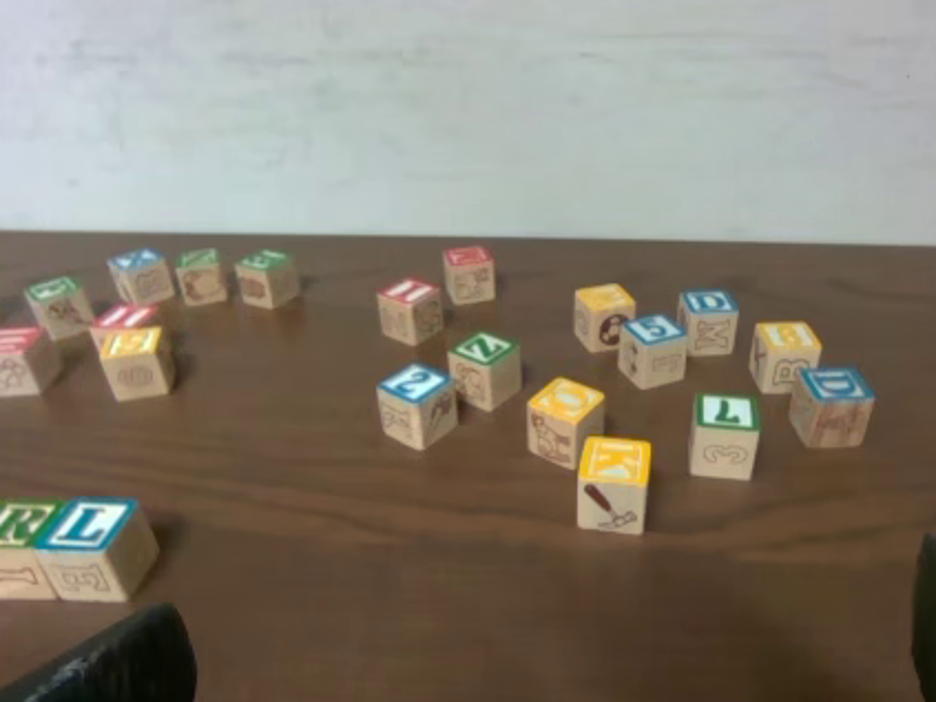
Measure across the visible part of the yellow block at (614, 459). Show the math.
Actual span ≈ 2.9 cm
Opposite edges: (583, 457), (649, 463)
Apparent span = √((649 - 583)² + (463 - 457)²) = 66 px
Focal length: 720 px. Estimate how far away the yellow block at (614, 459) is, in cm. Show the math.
Depth = focal length × actual span / apparent span = 720 × 2.9 / 66 = 31.6 cm
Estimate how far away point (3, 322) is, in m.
0.501
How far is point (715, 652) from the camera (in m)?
0.271
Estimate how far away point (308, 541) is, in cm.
32.3
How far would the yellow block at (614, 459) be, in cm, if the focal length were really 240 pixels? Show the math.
Depth = focal length × actual span / apparent span = 240 × 2.9 / 66 = 10.5 cm
